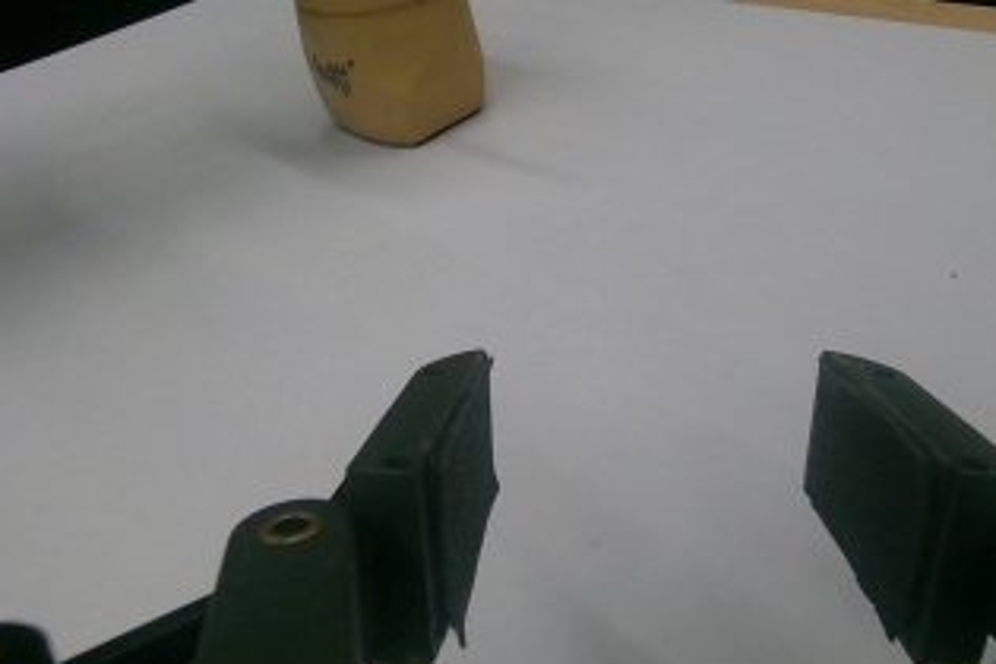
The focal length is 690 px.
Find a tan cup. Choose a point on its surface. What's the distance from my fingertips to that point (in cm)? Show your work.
Where the fingertips would meet: at (647, 432), depth ≈ 11.2 cm
Tan cup: at (390, 49), depth ≈ 28.1 cm
Ahead = object depth - fingertip depth = 28.1 - 11.2 = 16.9 cm
Right of the fingertips ≈ -9.2 cm
Down from the fingertips ≈ -14.5 cm
Distance = √(ahead² + right² + down²) = √(16.9² + (-9.2)² + (-14.5)²) = 24.1 cm
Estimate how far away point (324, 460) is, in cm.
18.7
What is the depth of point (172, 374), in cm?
21.9
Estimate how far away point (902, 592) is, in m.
0.081
